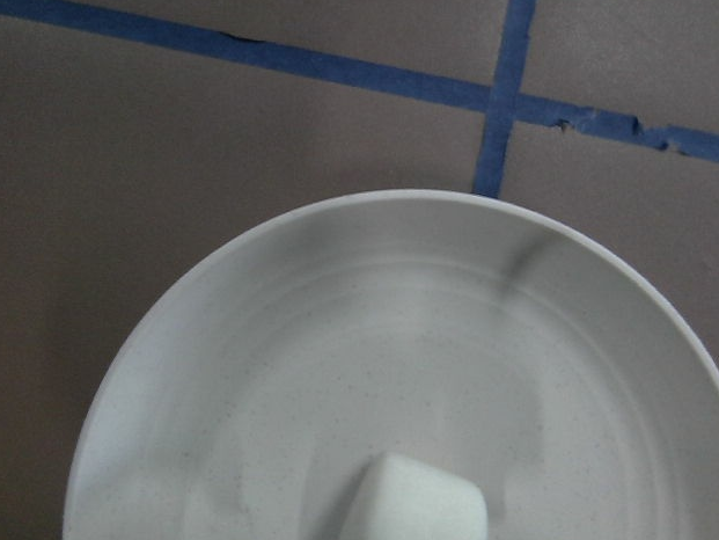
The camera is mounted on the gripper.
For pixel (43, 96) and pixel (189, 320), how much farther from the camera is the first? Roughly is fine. 3 cm
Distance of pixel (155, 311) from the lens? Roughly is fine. 16 cm
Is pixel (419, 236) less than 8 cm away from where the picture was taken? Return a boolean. False
